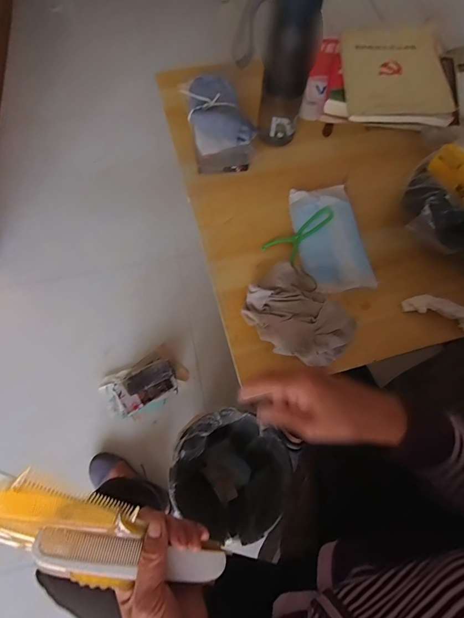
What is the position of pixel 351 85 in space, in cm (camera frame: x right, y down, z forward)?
(23.1, -43.2, 61.6)

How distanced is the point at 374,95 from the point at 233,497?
2.895ft

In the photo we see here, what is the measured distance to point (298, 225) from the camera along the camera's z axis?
537 millimetres

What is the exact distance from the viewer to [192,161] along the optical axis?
56.4 cm

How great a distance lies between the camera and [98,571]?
0.878 feet

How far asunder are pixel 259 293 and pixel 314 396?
182 mm

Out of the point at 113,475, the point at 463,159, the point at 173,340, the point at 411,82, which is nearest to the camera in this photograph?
the point at 463,159

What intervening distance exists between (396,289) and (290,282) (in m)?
0.168

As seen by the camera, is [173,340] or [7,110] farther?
[7,110]

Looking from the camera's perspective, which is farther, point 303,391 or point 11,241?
point 11,241

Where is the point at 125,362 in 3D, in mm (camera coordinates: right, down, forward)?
(-327, 166, 978)

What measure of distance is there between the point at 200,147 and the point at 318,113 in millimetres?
276

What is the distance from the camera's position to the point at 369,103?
60.9 cm

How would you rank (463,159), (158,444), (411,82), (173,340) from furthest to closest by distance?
(173,340), (158,444), (411,82), (463,159)

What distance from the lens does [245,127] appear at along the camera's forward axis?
1.779 feet

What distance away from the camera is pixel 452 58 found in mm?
689

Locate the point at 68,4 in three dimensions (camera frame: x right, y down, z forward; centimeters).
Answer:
(-89.8, -167.6, 175.0)

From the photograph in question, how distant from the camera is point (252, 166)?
1.850ft

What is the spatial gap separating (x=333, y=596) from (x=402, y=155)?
714mm

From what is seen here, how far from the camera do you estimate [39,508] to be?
0.261 metres

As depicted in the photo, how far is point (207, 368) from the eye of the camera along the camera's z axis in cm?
98.6

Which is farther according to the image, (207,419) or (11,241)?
(11,241)

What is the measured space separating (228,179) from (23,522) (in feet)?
1.733
